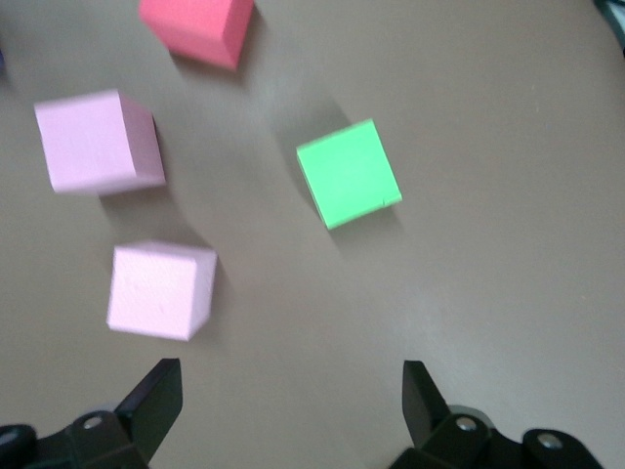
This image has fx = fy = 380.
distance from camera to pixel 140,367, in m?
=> 0.347
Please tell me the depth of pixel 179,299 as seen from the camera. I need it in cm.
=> 28.1
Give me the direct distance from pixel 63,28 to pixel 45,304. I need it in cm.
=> 24.0
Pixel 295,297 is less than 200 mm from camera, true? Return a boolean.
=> false
